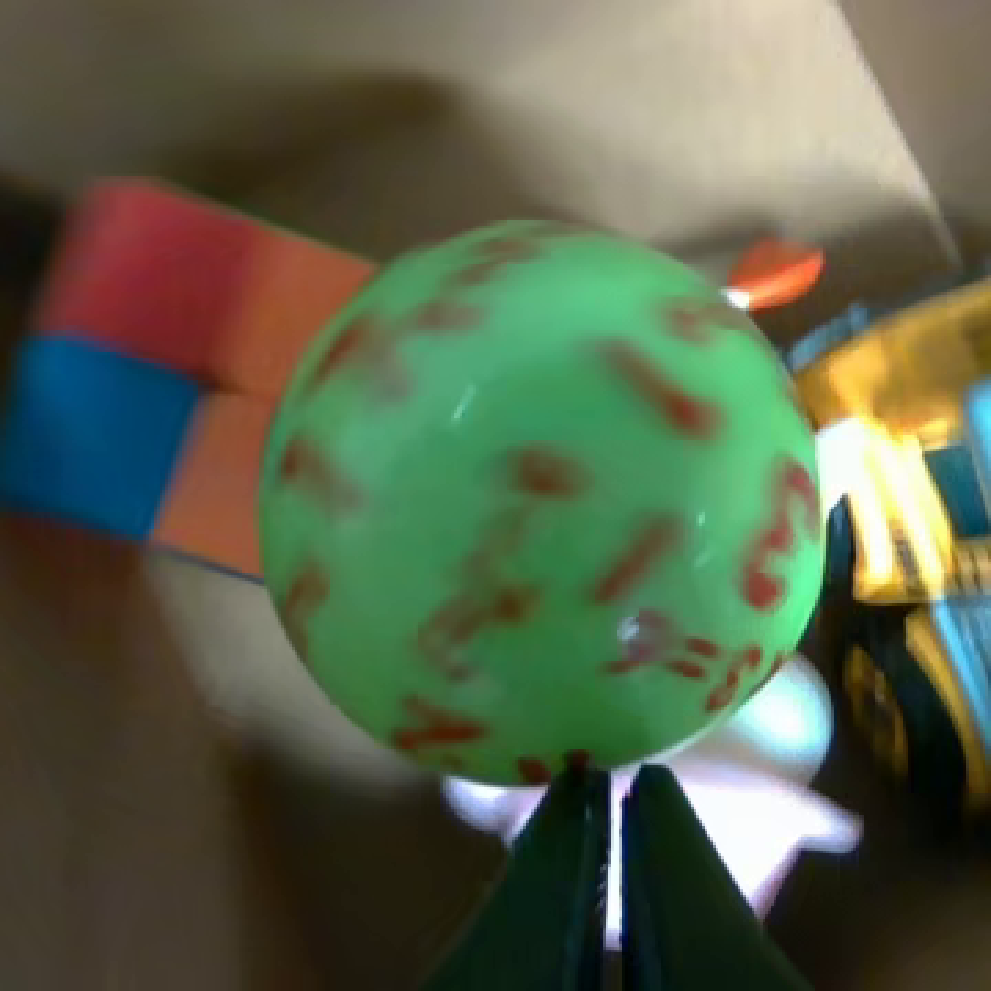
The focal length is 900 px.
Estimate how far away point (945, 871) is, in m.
0.165
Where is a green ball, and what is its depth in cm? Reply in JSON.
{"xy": [543, 505], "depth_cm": 8.2}
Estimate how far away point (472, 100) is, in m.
0.184
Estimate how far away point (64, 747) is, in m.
0.117
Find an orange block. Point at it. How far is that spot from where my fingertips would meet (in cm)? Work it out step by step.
Where the fingertips would meet: pixel (592, 813), depth ≈ 9.5 cm
Orange block: pixel (205, 527), depth ≈ 12.3 cm
Ahead = object depth − fingertip depth = 12.3 − 9.5 = 2.8 cm
Right of the fingertips ≈ -5.3 cm
Down from the fingertips ≈ -3.0 cm
Total distance = √(ahead² + right² + down²) = √(2.8² + (-5.3)² + (-3.0)²) = 6.7 cm
